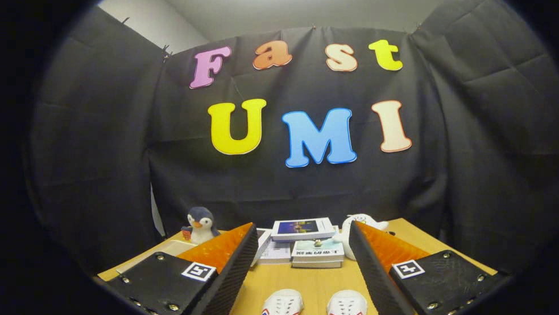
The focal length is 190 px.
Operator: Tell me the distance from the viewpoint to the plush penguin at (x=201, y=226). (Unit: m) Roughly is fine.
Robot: approx. 0.61 meters
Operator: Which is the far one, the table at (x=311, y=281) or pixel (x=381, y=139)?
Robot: pixel (x=381, y=139)
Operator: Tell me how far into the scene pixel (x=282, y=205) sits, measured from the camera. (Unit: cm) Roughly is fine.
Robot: approx. 95 centimeters
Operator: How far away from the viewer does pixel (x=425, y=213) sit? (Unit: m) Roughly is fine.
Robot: approx. 0.72 meters
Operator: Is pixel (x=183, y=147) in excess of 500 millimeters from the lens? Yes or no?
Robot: yes
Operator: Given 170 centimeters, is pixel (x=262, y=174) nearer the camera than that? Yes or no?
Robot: yes
